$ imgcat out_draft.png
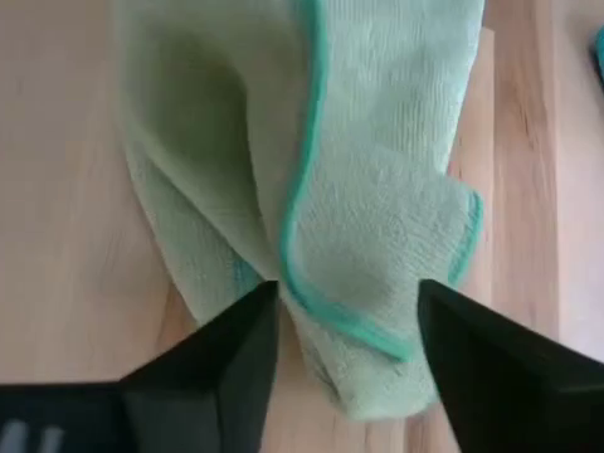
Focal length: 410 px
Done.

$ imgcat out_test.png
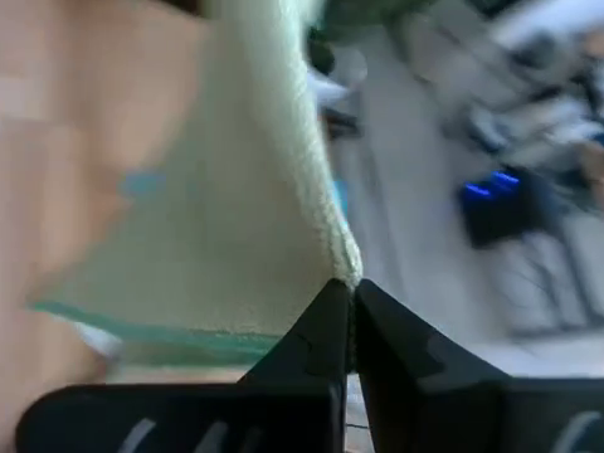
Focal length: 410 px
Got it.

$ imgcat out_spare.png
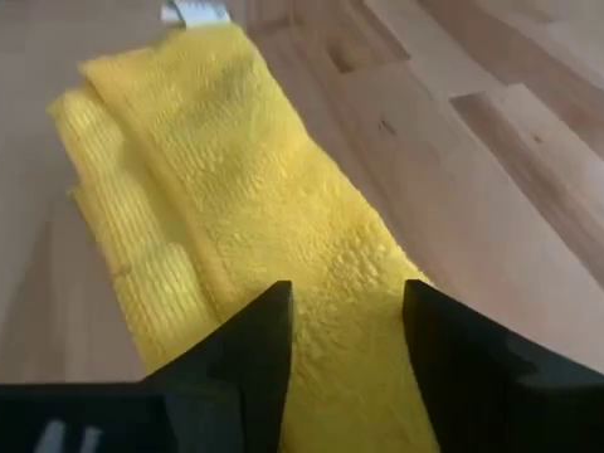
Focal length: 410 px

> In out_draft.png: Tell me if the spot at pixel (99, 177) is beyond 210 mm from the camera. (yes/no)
no
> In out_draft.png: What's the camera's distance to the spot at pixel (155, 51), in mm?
146
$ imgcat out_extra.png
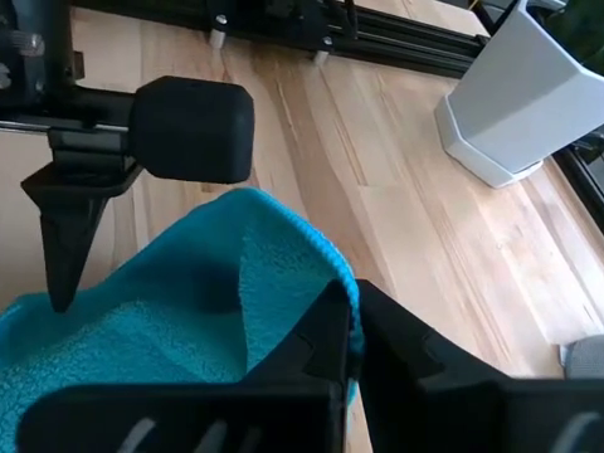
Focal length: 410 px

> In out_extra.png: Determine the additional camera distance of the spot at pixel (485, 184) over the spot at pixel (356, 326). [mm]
336
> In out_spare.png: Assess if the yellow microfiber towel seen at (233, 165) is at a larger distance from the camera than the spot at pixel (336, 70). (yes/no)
no
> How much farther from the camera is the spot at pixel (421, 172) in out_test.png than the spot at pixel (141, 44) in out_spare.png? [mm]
2648
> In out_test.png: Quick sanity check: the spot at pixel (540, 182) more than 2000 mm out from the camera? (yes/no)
yes
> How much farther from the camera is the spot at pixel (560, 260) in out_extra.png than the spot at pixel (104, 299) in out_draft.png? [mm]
274
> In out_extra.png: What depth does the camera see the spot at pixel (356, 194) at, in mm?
343
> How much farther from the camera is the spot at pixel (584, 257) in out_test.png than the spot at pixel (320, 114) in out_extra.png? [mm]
2689
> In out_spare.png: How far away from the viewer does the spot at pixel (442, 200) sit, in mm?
168
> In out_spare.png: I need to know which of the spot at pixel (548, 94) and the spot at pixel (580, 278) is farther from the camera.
spot at pixel (548, 94)
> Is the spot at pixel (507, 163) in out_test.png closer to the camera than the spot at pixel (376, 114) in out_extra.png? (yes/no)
no
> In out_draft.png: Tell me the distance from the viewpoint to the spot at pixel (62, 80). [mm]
137
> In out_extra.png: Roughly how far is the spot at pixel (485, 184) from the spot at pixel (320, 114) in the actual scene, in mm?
190
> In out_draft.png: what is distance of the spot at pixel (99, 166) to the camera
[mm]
137
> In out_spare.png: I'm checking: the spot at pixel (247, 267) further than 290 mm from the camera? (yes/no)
no
